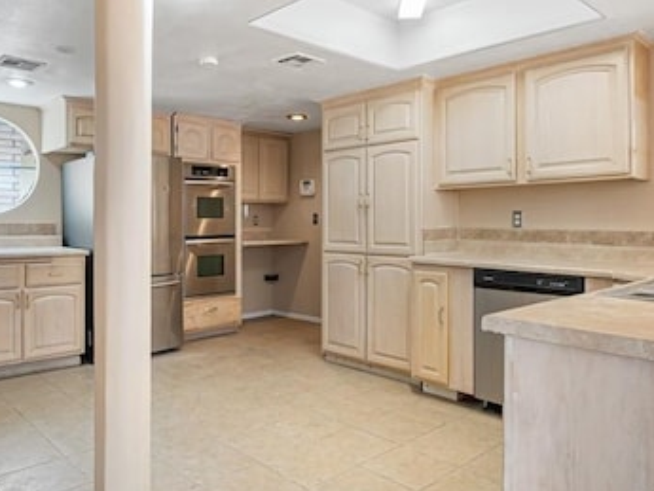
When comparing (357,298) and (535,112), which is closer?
(535,112)

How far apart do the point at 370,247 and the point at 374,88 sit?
1.20 m

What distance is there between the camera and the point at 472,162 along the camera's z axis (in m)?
3.68

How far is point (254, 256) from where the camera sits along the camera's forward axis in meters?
6.25

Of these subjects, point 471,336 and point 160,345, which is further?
point 160,345

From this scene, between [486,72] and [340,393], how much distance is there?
234cm

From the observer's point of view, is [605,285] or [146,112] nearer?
[146,112]

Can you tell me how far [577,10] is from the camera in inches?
110

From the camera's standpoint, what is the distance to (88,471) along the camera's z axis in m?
2.44

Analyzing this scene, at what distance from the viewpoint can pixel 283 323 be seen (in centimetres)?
592

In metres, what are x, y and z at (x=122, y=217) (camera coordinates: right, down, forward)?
(-0.79, -0.11, 1.99)

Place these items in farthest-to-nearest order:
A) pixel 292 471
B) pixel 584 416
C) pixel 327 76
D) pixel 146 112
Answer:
pixel 327 76 → pixel 292 471 → pixel 146 112 → pixel 584 416

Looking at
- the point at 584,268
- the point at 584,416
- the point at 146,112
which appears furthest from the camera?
the point at 584,268

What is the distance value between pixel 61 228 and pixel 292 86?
2.53 metres

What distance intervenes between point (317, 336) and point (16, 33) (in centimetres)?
364

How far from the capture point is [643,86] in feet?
10.2

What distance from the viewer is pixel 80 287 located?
4116 millimetres

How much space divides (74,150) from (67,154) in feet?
0.73

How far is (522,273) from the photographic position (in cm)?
314

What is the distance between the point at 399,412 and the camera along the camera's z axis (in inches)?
130

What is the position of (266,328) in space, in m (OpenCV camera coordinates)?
(-0.65, 0.86, 5.60)

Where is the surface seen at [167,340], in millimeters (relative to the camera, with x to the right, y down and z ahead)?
(-1366, 799, 4499)

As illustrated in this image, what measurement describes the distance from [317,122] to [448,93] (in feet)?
6.41
